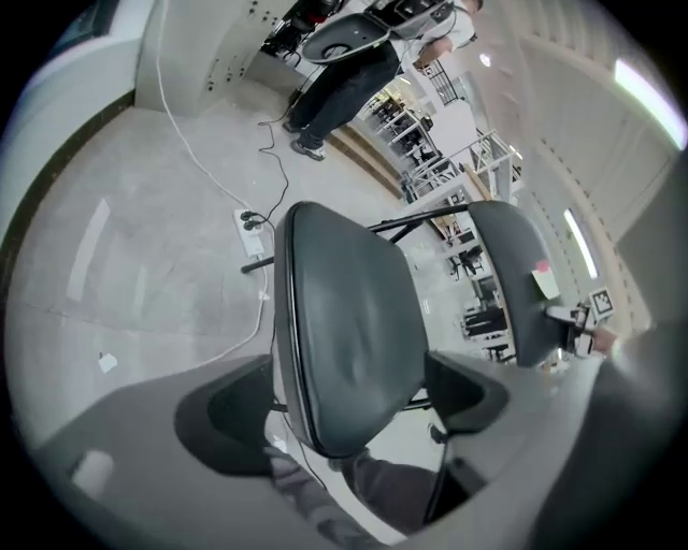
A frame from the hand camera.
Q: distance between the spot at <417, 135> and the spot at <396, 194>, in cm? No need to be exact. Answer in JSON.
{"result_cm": 300}
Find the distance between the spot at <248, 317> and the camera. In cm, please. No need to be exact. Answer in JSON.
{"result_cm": 48}
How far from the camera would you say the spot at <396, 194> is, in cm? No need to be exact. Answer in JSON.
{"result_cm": 211}
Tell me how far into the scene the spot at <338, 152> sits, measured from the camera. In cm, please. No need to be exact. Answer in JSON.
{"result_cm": 137}
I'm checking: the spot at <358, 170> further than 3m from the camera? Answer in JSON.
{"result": false}
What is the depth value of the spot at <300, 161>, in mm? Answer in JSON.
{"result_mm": 925}
